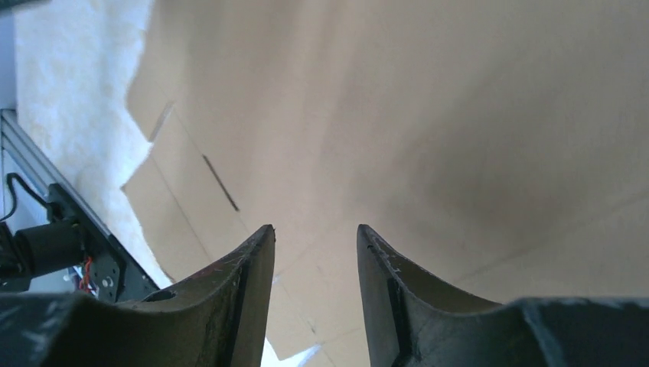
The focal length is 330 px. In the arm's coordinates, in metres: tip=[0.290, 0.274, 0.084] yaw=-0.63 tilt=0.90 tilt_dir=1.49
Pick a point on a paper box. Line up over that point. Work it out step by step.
Paper box: at (421, 115)
Spot straight below the gripper: (377, 205)
Gap right in the picture: about 0.026 m
Gap up in the picture: about 0.053 m
Picture right, in the arm's axes = (cos(yaw), sin(yaw)) = (cos(-0.63), sin(-0.63)) = (0.808, -0.589)
Picture up, in the arm's axes = (-sin(yaw), cos(yaw)) = (0.589, 0.808)
Move = gap right * picture right + gap up * picture up = 0.026 * (0.808, -0.589) + 0.053 * (0.589, 0.808) = (0.052, 0.028) m
Goal = tip + move = (0.290, 0.274) + (0.052, 0.028) = (0.342, 0.302) m
Length of the move = sqrt(0.052^2 + 0.028^2) = 0.059 m
Lined up to begin with (within 0.02 m)? 0.059 >= 0.02, so no
